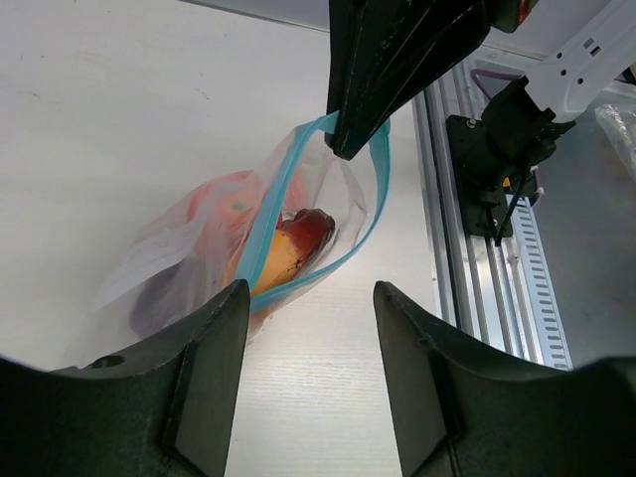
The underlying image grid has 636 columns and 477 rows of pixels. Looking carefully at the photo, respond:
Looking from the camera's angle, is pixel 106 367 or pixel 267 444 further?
pixel 267 444

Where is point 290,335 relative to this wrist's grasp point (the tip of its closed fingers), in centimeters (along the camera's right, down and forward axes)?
(-2.8, 7.6, 24.6)

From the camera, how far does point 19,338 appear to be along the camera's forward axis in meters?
0.337

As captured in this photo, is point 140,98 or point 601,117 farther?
point 601,117

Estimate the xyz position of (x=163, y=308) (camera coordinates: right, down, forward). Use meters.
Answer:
(-0.151, 0.064, 0.374)

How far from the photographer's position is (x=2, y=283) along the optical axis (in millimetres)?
352

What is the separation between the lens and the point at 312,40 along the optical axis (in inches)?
23.38

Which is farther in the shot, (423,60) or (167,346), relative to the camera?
(423,60)

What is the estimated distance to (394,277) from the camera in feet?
1.484

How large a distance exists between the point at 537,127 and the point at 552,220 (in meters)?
0.194

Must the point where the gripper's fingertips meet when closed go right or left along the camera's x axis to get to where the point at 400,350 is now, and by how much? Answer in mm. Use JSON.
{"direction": "right", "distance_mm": 25}

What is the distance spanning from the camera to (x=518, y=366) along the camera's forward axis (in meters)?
0.072

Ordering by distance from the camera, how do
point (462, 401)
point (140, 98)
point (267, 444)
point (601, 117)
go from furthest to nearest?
point (601, 117)
point (140, 98)
point (267, 444)
point (462, 401)

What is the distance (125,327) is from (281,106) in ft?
1.097

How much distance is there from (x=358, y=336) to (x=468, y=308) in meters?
0.146

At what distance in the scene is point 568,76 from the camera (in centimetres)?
38.1

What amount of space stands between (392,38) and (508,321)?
41.8 cm

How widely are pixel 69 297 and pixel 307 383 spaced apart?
0.240m

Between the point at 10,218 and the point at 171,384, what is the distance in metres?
0.419

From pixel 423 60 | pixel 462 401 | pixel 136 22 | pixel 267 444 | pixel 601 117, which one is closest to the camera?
pixel 462 401

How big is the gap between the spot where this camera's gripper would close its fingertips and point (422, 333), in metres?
0.062

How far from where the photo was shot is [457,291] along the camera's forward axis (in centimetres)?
46.9

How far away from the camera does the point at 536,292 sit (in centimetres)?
49.1

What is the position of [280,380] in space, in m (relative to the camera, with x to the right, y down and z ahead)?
(-0.038, 0.134, 0.375)

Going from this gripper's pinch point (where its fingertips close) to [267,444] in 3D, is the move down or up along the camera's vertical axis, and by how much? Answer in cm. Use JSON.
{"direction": "down", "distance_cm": 16.4}

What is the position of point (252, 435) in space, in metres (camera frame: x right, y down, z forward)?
(-0.060, 0.175, 0.349)

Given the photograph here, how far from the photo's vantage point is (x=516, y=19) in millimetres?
146
